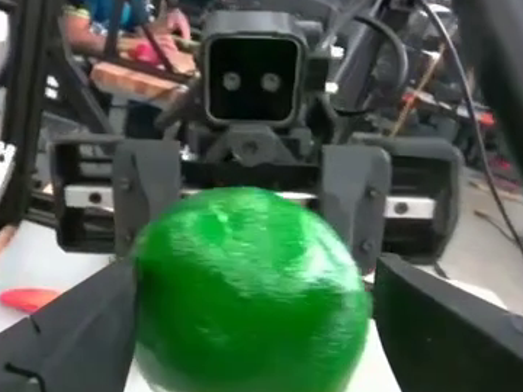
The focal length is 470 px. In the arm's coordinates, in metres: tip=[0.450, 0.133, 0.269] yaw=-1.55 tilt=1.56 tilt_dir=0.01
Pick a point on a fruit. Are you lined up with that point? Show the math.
Fruit: pixel (254, 305)
Spot straight below the gripper: (267, 280)
Gap right in the image ~ -0.003 m
Gap up in the image ~ -0.011 m
Image right, in the arm's axes = (cos(yaw), sin(yaw)) = (cos(-1.55), sin(-1.55)) = (0.021, -1.000)
Image up, in the arm's axes = (-sin(yaw), cos(yaw)) = (1.000, 0.021)
Move = gap right * image right + gap up * image up = -0.003 * (0.021, -1.000) + (-0.011) * (1.000, 0.021) = (-0.011, 0.003) m
New position = tip + move = (0.450, 0.133) + (-0.011, 0.003) = (0.439, 0.136) m
Distance to move = sqrt((-0.011)**2 + 0.003**2) = 0.011 m
Lined up (within 0.02 m)? 0.011 < 0.02, so yes
